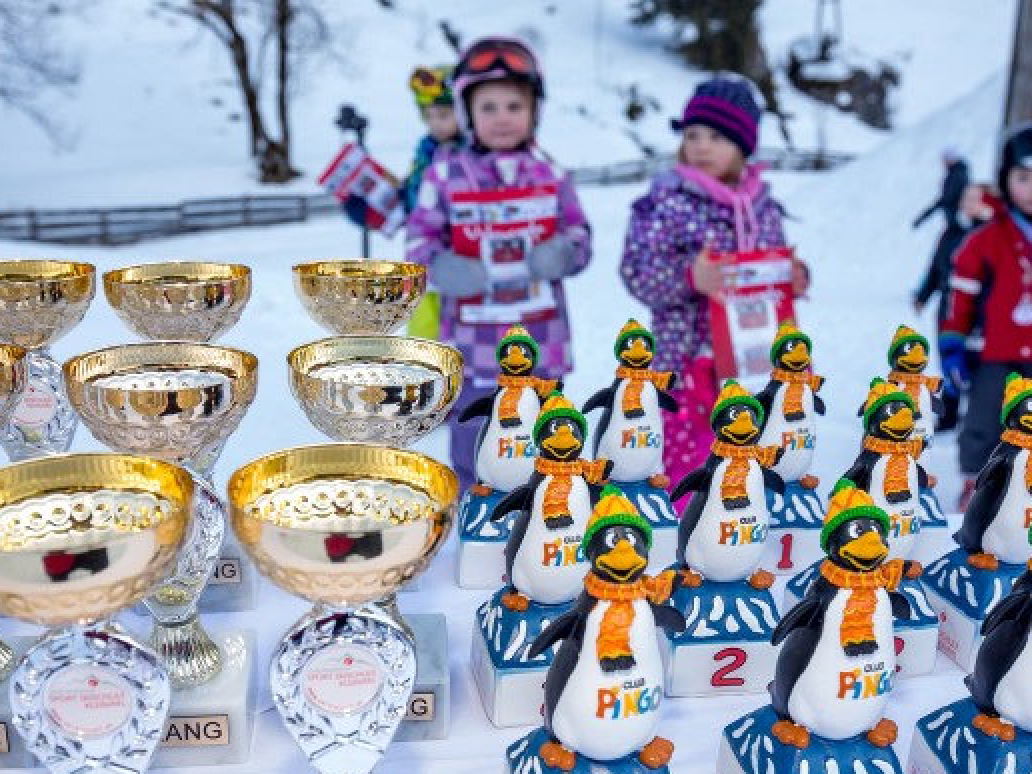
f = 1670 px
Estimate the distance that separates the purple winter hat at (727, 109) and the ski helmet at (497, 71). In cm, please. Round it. About 56 centimeters, straight-line.
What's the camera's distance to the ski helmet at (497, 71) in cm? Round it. Around 393 centimeters.
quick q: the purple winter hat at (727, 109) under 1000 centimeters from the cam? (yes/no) yes
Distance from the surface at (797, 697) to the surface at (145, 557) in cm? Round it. Straight line: 87 centimeters.
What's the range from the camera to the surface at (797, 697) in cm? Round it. Roughly 217 centimeters from the viewpoint.
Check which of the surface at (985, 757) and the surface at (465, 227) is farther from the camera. It's the surface at (465, 227).
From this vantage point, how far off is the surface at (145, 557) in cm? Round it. Somewhere near 181 centimeters.
